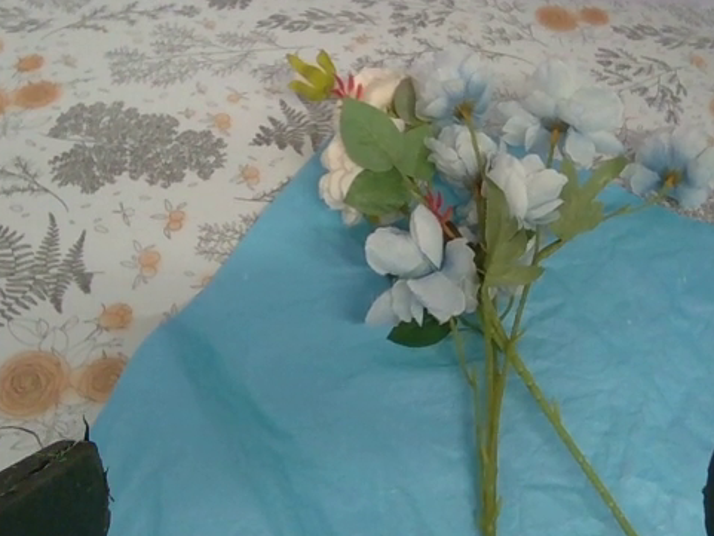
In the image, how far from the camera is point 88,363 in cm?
37.6

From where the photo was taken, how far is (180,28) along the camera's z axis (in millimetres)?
548

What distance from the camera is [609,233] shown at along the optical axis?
0.448 meters

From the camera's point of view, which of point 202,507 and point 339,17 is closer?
point 202,507

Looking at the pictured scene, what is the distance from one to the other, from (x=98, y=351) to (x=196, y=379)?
0.070 meters

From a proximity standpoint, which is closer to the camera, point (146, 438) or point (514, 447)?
point (146, 438)

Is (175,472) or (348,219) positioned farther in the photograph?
(348,219)

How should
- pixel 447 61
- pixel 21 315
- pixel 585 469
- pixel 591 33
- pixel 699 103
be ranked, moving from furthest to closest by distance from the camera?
pixel 591 33, pixel 699 103, pixel 447 61, pixel 21 315, pixel 585 469

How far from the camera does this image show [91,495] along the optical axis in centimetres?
9.6

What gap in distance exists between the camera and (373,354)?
387mm

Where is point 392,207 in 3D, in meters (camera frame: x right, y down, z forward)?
(0.024, -0.039, 0.413)

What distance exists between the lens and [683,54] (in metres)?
0.574

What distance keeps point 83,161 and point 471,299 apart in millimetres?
287

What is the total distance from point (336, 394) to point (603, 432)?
0.156 metres

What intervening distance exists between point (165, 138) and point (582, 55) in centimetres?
36.8

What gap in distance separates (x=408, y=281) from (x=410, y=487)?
0.363 ft

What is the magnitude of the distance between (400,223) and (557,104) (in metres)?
0.126

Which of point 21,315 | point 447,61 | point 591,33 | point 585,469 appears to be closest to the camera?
point 585,469

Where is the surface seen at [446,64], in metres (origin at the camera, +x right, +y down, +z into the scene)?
(0.059, -0.135, 0.418)

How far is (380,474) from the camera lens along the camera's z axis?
1.142 feet

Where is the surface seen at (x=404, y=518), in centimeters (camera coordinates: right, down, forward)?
(2.5, 13.0, 33.6)

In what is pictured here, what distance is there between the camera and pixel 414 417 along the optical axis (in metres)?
0.367

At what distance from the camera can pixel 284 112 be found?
499mm
